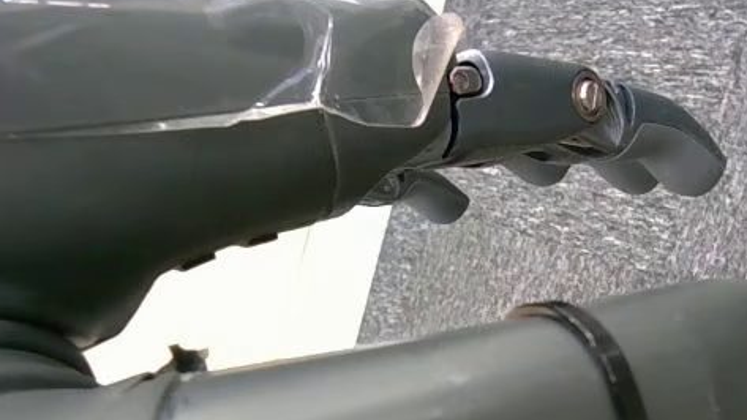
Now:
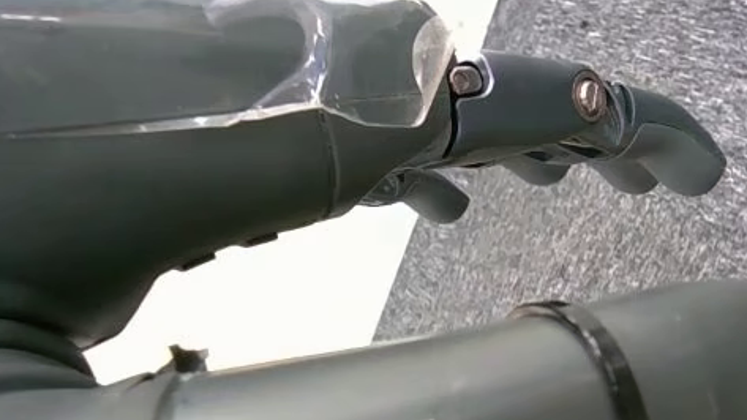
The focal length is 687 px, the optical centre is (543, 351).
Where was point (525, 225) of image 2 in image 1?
[470, 297]
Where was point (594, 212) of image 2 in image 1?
[534, 276]
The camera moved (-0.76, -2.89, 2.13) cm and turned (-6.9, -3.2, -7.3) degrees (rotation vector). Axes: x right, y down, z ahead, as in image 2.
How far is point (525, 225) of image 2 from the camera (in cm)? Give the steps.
In image 1: (470, 297)
Lens distortion: small
Corrected for the turn = (470, 297) rotated by (6.9, 3.2, 7.3) degrees = (520, 207)
Disparity in y = 207 - 225 = -18 px
Pixels from centre = 207 - 351 = -144 px
Depth = (focal length * move down - pixels from centre * move ahead) / disparity = (687 * (-2.89) - (-144) * 2.13) / (-18) = (-1985.43 - (-306.72)) / (-18) = -1678.71 / (-18) = 93.3 cm
